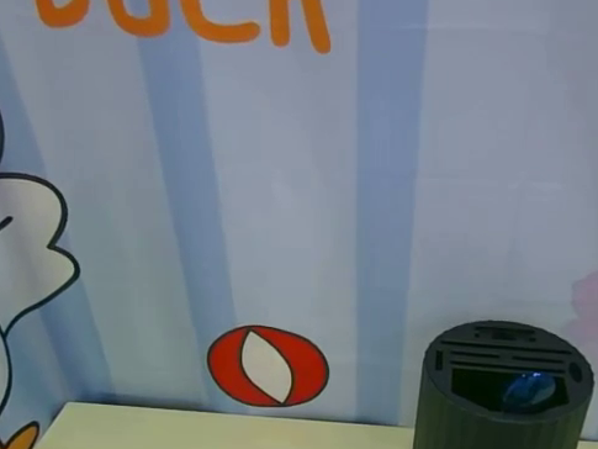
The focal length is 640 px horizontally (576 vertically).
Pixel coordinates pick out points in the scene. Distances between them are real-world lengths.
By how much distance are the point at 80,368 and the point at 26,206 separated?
0.785 feet

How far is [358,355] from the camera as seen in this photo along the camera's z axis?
0.691 m

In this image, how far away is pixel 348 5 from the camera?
1.678ft

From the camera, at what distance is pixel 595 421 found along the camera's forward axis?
698mm

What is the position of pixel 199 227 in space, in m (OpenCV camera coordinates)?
(-0.097, 0.005, 0.645)

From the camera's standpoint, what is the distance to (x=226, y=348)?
0.722 metres

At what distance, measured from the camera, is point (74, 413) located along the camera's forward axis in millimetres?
770

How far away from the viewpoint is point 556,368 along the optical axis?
1.741 ft

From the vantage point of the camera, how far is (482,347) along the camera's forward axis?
56.0 centimetres

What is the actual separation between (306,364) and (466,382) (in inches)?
7.88

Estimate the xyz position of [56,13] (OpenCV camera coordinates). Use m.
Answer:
(-0.198, -0.189, 0.575)

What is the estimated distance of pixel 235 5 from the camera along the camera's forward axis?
53.4cm

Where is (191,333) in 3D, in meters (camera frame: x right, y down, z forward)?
(-0.121, 0.137, 0.723)

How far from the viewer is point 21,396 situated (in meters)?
0.722
